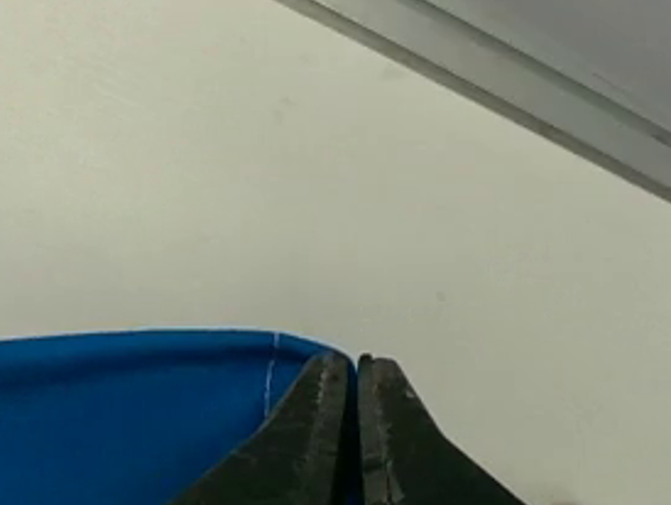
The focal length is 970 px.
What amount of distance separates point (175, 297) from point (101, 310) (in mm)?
27

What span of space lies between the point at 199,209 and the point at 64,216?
5.0 centimetres

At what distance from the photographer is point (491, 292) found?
403 mm

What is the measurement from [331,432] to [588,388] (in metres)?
0.317

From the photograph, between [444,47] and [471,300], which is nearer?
[471,300]

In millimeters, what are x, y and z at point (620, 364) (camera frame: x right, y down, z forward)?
(123, 48, 413)

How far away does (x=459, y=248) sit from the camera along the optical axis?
40.4cm

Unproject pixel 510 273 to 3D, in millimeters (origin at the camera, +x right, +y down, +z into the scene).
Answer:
(74, 9, 409)

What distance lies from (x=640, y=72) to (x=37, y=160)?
0.862 feet

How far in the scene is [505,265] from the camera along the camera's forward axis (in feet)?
1.341

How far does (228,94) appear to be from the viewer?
39.2 centimetres

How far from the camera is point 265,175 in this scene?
38.7 cm

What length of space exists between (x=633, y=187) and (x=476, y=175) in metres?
0.080

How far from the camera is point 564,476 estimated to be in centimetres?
39.0

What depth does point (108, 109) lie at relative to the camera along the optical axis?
374mm

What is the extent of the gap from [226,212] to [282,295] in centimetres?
3.9

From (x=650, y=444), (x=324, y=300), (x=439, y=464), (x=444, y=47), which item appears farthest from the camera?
(x=444, y=47)

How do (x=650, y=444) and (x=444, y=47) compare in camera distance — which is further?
(x=444, y=47)

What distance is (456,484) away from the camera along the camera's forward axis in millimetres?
91

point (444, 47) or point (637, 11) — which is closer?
point (637, 11)

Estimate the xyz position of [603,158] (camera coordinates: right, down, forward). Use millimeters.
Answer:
(125, -44, 446)

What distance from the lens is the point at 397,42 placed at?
427mm

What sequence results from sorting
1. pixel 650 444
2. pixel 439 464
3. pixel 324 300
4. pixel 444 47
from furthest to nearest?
1. pixel 444 47
2. pixel 650 444
3. pixel 324 300
4. pixel 439 464
